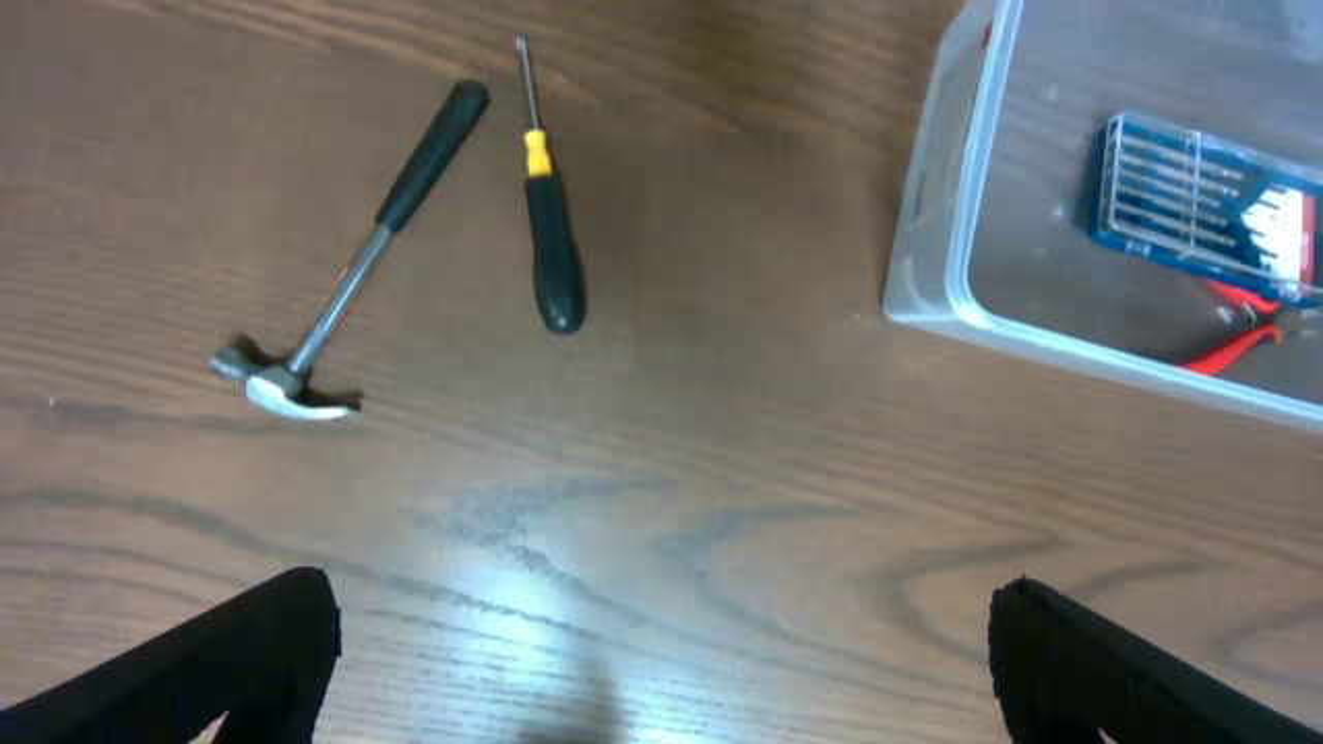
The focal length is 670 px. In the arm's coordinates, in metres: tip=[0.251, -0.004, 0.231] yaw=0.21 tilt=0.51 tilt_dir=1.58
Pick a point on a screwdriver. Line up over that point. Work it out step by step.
Screwdriver: at (559, 269)
Where the gripper would land: (612, 461)
Gap right in the image ~ -0.027 m
Gap up in the image ~ 0.093 m
Image right, in the arm's axes = (cos(yaw), sin(yaw)) = (cos(0.21), sin(0.21)) = (0.978, 0.208)
Image up, in the arm's axes = (-sin(yaw), cos(yaw)) = (-0.208, 0.978)
Move = gap right * image right + gap up * image up = -0.027 * (0.978, 0.208) + 0.093 * (-0.208, 0.978) = (-0.046, 0.085) m
Target = tip + move = (0.251, -0.004) + (-0.046, 0.085) = (0.205, 0.081) m
Distance to move = sqrt((-0.046)**2 + 0.085**2) = 0.097 m
Already lined up (within 0.02 m)? 0.097 >= 0.02, so no
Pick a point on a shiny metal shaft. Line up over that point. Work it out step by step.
Shiny metal shaft: at (368, 255)
Where the gripper would land: (612, 461)
Gap right in the image ~ -0.119 m
Gap up in the image ~ 0.100 m
Image right, in the arm's axes = (cos(yaw), sin(yaw)) = (cos(0.21), sin(0.21)) = (0.978, 0.208)
Image up, in the arm's axes = (-sin(yaw), cos(yaw)) = (-0.208, 0.978)
Move = gap right * image right + gap up * image up = -0.119 * (0.978, 0.208) + 0.100 * (-0.208, 0.978) = (-0.137, 0.073) m
Target = tip + move = (0.251, -0.004) + (-0.137, 0.073) = (0.114, 0.069) m
Distance to move = sqrt((-0.137)**2 + 0.073**2) = 0.155 m
Already lined up (within 0.02 m)? 0.155 >= 0.02, so no
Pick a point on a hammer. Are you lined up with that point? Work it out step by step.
Hammer: at (273, 375)
Where the gripper would land: (612, 461)
Gap right in the image ~ -0.158 m
Gap up in the image ~ 0.041 m
Image right, in the arm's axes = (cos(yaw), sin(yaw)) = (cos(0.21), sin(0.21)) = (0.978, 0.208)
Image up, in the arm's axes = (-sin(yaw), cos(yaw)) = (-0.208, 0.978)
Move = gap right * image right + gap up * image up = -0.158 * (0.978, 0.208) + 0.041 * (-0.208, 0.978) = (-0.163, 0.007) m
Target = tip + move = (0.251, -0.004) + (-0.163, 0.007) = (0.088, 0.003) m
Distance to move = sqrt((-0.163)**2 + 0.007**2) = 0.163 m
Lined up (within 0.02 m)? 0.163 >= 0.02, so no
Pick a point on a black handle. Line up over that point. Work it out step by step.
Black handle: at (466, 102)
Where the gripper would land: (612, 461)
Gap right in the image ~ -0.073 m
Gap up in the image ~ 0.174 m
Image right, in the arm's axes = (cos(yaw), sin(yaw)) = (cos(0.21), sin(0.21)) = (0.978, 0.208)
Image up, in the arm's axes = (-sin(yaw), cos(yaw)) = (-0.208, 0.978)
Move = gap right * image right + gap up * image up = -0.073 * (0.978, 0.208) + 0.174 * (-0.208, 0.978) = (-0.108, 0.155) m
Target = tip + move = (0.251, -0.004) + (-0.108, 0.155) = (0.143, 0.151) m
Distance to move = sqrt((-0.108)**2 + 0.155**2) = 0.189 m
Already lined up (within 0.02 m)? 0.189 >= 0.02, so no
